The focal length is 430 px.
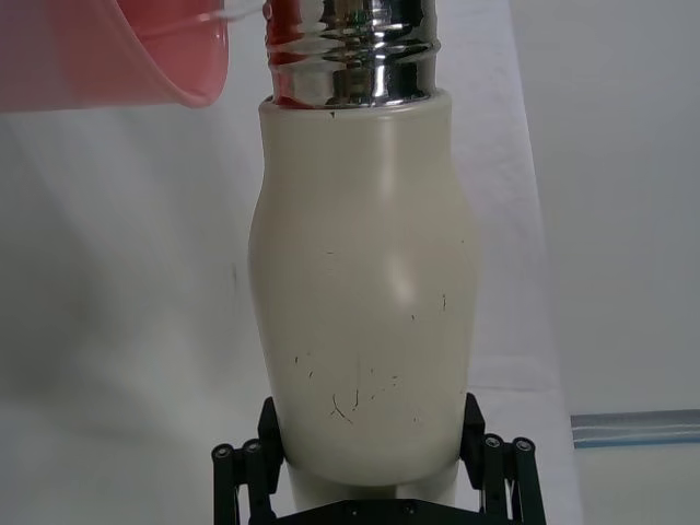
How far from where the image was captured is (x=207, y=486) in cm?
25.4

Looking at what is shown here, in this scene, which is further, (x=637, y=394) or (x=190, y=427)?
(x=637, y=394)

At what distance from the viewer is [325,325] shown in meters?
0.115

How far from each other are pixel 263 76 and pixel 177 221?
10.79 inches

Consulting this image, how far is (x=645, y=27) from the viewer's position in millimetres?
581

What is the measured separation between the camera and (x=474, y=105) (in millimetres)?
548

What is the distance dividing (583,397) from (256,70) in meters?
0.646

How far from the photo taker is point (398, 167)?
101mm

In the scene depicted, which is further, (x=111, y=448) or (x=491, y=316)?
(x=491, y=316)

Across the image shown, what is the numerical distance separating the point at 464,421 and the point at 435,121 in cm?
10.2

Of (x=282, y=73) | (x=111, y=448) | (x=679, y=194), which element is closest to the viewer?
(x=282, y=73)

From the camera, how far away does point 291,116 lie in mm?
99

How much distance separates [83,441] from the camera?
165 mm

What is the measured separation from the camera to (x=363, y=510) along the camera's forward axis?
0.406ft

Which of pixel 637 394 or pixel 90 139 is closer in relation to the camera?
pixel 90 139

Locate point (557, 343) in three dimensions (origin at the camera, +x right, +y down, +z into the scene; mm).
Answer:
(238, 88, 505)

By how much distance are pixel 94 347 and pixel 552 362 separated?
1.559 ft

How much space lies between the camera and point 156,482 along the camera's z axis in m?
0.208

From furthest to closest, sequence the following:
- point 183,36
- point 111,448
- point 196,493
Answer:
point 196,493 → point 111,448 → point 183,36

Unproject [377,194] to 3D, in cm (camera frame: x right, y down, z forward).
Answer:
(0.5, -1.8, 10.2)

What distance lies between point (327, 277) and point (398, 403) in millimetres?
46

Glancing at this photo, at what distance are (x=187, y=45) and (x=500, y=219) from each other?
46.4cm

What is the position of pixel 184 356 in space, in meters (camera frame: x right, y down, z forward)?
(-0.098, 0.050, 0.247)
